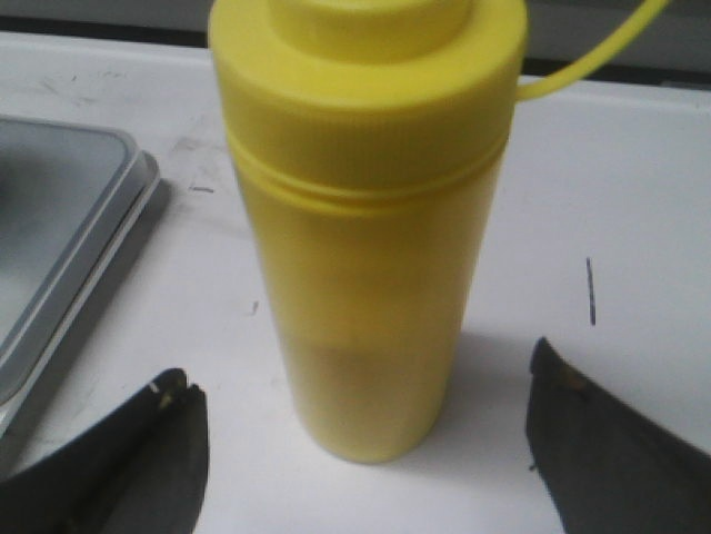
Is the robot's tool lined up with the bottle, allowing 3 centimetres of error? Return a boolean.

False

